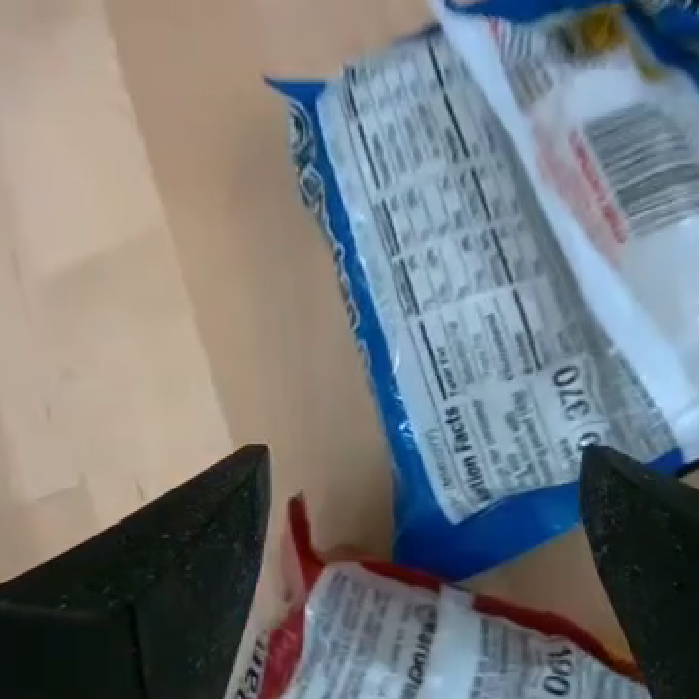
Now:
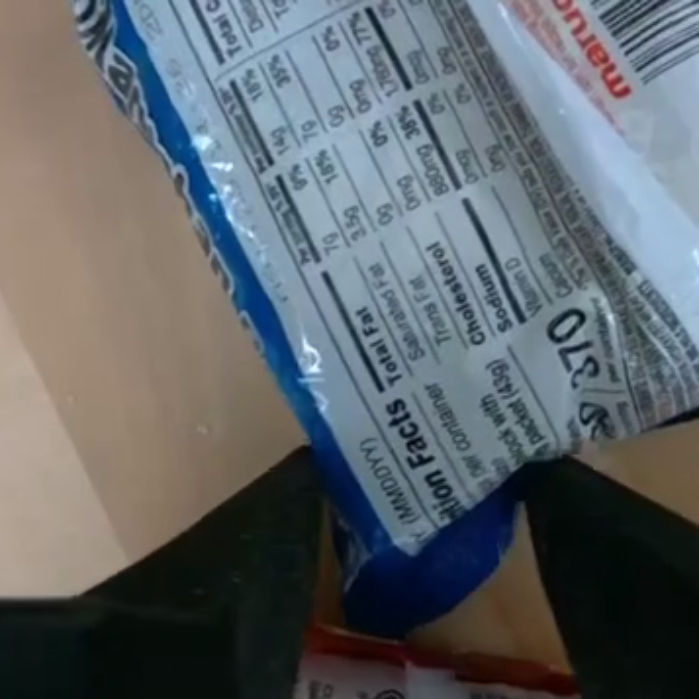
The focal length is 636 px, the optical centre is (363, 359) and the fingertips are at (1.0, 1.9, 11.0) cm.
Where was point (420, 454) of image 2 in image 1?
[463, 443]
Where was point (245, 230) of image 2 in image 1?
[375, 288]
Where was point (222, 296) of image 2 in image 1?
[344, 335]
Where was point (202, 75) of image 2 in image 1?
[365, 194]
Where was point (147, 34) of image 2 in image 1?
[336, 164]
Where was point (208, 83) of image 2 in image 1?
[368, 199]
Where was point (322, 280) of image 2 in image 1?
[418, 326]
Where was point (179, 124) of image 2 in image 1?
[345, 219]
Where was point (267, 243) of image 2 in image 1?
[388, 298]
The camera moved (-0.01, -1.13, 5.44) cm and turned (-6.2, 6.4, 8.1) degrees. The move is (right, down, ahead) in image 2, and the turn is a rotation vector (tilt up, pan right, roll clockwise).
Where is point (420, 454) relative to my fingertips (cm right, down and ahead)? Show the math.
In image 1: (463, 443)
Lens distortion: small
Corrected for the turn = (463, 443) rotated by (6.2, -6.4, -8.1) degrees = (397, 364)
Shift in y = 364 - 454 = -90 px
Pixels from centre = 364 - 359 = 5 px
Depth = (focal length × move down - pixels from centre × move ahead) / shift = (636 × (-1.13) - 5 × 5.44) / (-90) = (-718.68 - 27.2) / (-90) = -745.88 / (-90) = 8.3 cm
Right of the camera = (x - centre x) × depth / focal length = (420 - 363) × 8.3 / 636 = 0.7 cm
Down from the camera = (y - centre y) × depth / focal length = (454 - 359) × 8.3 / 636 = 1.2 cm
Offset = (right, down, depth) - fingertips = (0.7, 1.2, 8.3) - (1.0, 1.9, 11.0) = (-0.3, -0.7, -2.7) cm
Would closing now pinch that exact spot? maybe
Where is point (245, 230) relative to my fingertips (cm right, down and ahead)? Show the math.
In image 1: (375, 288)
Lens distortion: small
Corrected for the turn = (375, 288) rotated by (6.2, -6.4, -8.1) degrees = (288, 221)
Shift in x = 288 - 245 = 43 px
Pixels from centre = 288 - 363 = -75 px
Depth = (focal length × move right - pixels from centre × move ahead) / shift = (636 × (-0.01) - (-75) × 5.44) / 43 = (-6.36 - (-408)) / 43 = 401.64 / 43 = 9.3 cm
Right of the camera = (x - centre x) × depth / focal length = (245 - 363) × 9.3 / 636 = -1.7 cm
Down from the camera = (y - centre y) × depth / focal length = (230 - 359) × 9.3 / 636 = -1.9 cm
Offset = (right, down, depth) - fingertips = (-1.7, -1.9, 9.3) - (1.0, 1.9, 11.0) = (-2.7, -3.8, -1.7) cm
Would closing now pinch that exact spot? no
